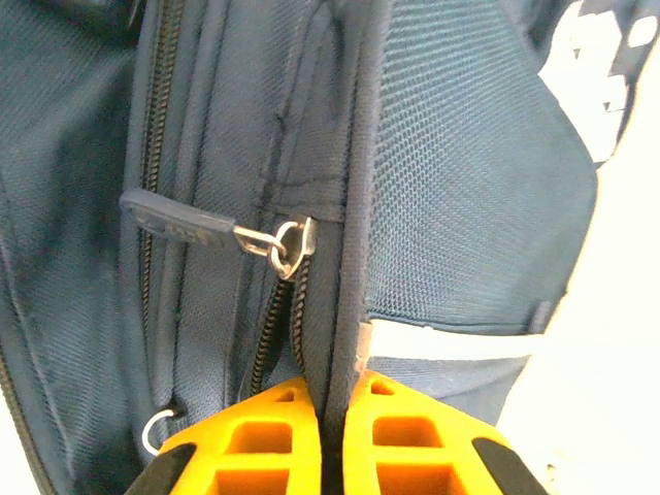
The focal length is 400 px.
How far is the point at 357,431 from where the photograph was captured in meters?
0.07

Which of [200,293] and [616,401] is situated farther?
[616,401]

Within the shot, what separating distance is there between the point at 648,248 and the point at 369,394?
696 mm

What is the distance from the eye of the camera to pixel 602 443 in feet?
2.00

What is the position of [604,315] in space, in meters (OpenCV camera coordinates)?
(0.436, 0.110, 0.622)

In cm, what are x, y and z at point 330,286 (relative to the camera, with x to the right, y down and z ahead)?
(0.1, 0.8, 7.6)

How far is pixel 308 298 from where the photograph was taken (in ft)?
0.26

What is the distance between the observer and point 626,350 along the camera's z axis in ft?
1.96

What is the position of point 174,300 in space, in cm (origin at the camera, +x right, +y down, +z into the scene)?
(-4.0, 1.5, 10.6)

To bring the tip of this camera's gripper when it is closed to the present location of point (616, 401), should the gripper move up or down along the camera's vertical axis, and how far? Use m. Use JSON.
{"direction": "down", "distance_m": 0.204}

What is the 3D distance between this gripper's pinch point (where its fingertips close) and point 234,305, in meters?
0.03

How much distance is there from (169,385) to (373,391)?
62 millimetres

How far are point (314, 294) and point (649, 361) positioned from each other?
27.84 inches

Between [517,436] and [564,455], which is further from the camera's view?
[564,455]

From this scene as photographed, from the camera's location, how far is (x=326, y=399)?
0.251 ft

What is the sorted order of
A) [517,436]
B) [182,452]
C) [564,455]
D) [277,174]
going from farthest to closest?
[564,455] > [517,436] > [277,174] > [182,452]

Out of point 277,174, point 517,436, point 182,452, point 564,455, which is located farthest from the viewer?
point 564,455

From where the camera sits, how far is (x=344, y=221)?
7.4 centimetres

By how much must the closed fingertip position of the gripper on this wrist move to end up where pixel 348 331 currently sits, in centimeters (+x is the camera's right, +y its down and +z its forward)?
(0.3, -1.9, -2.1)

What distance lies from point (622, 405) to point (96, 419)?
0.72 m

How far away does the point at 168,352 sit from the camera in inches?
4.32

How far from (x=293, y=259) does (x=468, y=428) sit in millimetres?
43

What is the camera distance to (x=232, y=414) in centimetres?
7.3

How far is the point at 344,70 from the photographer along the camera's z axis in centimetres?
7.7

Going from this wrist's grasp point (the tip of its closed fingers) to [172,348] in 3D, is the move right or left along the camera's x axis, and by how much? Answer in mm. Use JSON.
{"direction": "left", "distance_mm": 43}
